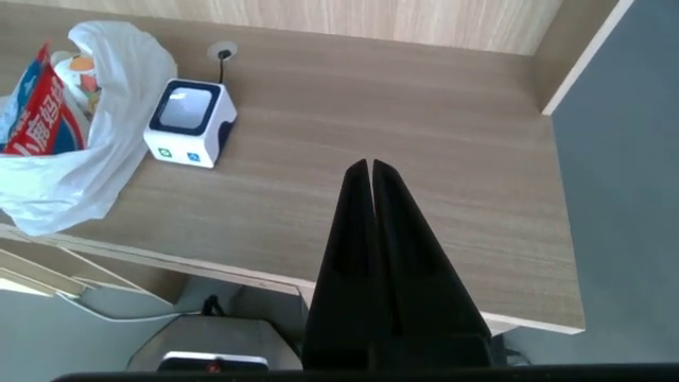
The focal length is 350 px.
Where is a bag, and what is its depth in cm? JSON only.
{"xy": [59, 189], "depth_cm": 41.6}
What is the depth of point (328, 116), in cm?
55.5
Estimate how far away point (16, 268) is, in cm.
91.2
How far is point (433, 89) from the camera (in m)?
0.582
